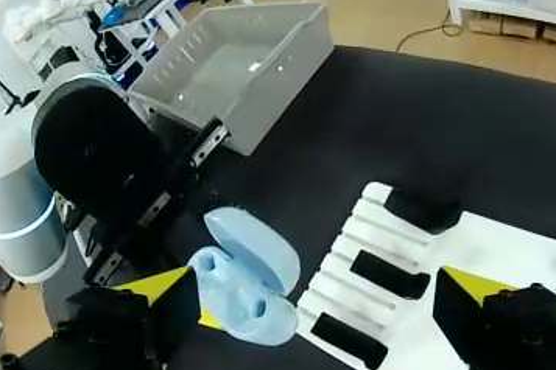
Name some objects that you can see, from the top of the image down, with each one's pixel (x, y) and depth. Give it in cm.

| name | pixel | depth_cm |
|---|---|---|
| cardboard box | [480, 22] | 145.0 |
| cardboard box | [517, 27] | 133.1 |
| gray plastic crate | [243, 67] | 55.9 |

